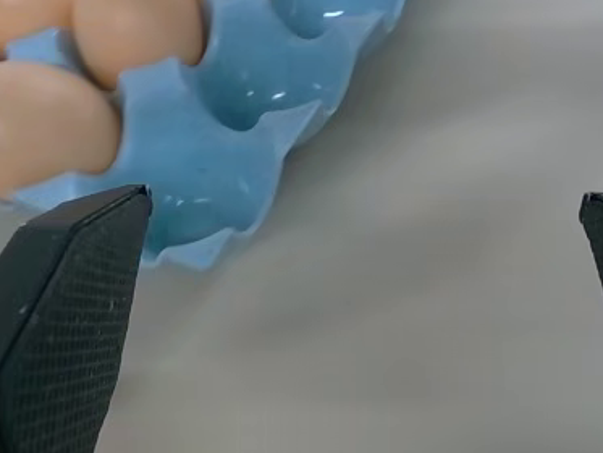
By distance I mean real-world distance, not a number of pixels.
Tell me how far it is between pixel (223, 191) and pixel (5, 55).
About 3.5 in, straight-line.
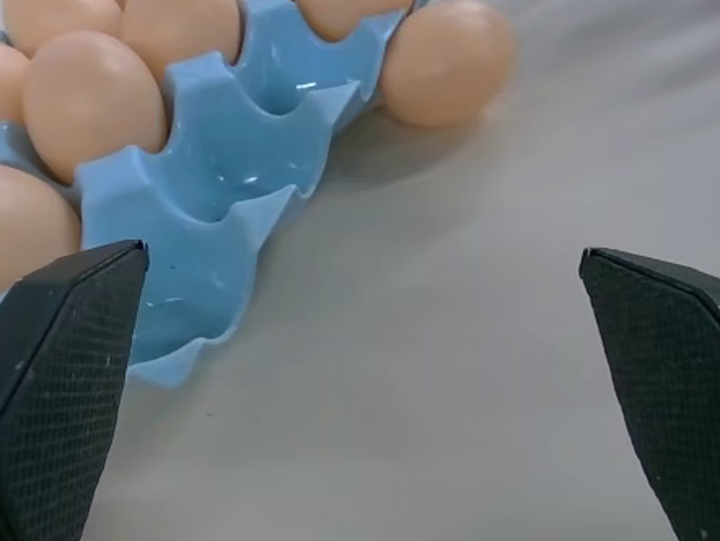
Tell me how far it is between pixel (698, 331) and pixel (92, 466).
About 2.9 in, straight-line.
